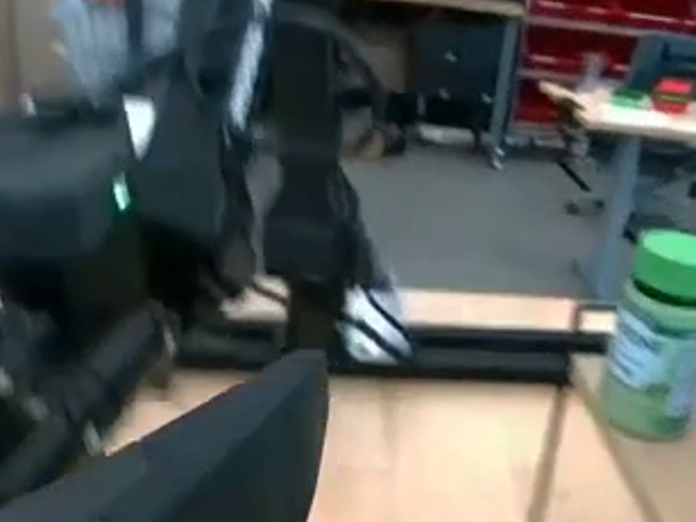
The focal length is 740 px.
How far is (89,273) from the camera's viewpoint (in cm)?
28.5

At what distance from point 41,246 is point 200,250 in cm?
8.4

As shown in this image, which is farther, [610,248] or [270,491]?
[610,248]

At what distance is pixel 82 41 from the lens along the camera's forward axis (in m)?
2.42

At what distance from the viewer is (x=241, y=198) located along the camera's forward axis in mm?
377

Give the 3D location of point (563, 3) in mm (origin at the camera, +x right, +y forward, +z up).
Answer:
(1172, 3843, 1404)

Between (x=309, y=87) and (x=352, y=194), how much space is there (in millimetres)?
111

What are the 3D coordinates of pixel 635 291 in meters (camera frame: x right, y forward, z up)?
(0.138, 0.335, -0.015)

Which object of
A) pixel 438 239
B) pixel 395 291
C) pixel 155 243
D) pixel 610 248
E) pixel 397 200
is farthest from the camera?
pixel 397 200

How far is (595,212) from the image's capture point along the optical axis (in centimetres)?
364.4

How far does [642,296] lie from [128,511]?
31.1cm

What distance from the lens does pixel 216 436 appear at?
0.08 metres

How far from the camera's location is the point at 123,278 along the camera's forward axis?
301 millimetres

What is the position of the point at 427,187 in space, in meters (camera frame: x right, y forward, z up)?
(0.426, 3.834, 0.387)

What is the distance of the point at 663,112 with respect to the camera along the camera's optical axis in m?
2.46

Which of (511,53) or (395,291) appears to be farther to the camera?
(511,53)

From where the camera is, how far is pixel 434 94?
410.3cm

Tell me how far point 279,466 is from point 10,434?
0.645ft

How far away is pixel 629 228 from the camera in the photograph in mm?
3370

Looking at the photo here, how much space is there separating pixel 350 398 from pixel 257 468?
21.48 inches

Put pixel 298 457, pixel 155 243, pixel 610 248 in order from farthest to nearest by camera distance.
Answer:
pixel 610 248 > pixel 155 243 > pixel 298 457

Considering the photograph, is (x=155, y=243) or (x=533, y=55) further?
(x=533, y=55)

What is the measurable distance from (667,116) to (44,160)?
8.066ft
